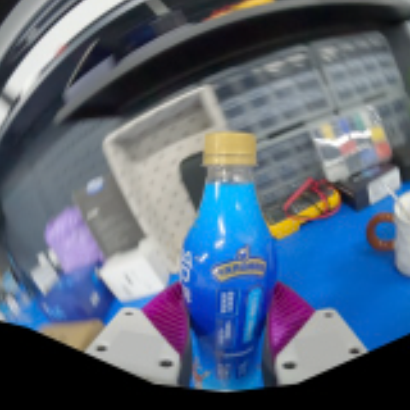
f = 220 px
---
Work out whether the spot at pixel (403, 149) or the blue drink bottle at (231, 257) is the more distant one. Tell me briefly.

The spot at pixel (403, 149).

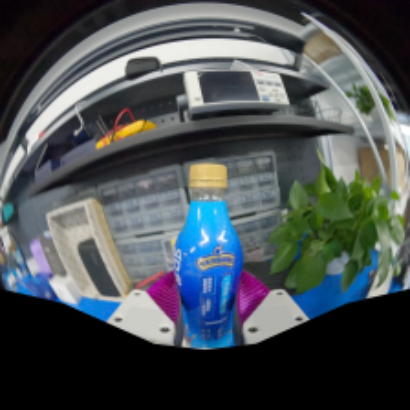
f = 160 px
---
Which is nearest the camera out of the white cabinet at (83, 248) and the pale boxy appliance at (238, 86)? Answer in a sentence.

The pale boxy appliance is closest.

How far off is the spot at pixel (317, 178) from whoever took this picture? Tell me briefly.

Maybe 32.7 cm.

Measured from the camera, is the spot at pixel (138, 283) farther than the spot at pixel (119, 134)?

yes

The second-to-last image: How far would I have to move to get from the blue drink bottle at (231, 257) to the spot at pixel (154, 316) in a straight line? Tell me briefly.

4.7 cm or so.

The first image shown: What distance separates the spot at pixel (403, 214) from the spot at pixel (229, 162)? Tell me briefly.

About 27.2 cm, straight-line.

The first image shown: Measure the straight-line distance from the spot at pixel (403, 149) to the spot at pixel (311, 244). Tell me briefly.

33.9 cm

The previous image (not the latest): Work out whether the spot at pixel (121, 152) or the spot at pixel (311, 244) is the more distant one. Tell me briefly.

The spot at pixel (121, 152), by depth.

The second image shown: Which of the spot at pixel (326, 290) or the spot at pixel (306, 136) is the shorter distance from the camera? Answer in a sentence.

I'd say the spot at pixel (326, 290).

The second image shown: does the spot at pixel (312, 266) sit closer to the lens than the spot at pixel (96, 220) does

yes

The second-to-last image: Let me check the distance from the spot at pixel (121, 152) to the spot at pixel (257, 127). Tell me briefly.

32.1 cm or so.

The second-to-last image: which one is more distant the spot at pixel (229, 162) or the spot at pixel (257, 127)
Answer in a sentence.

I'd go with the spot at pixel (257, 127).

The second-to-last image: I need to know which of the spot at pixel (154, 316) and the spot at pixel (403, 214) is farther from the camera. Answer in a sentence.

The spot at pixel (403, 214) is farther.

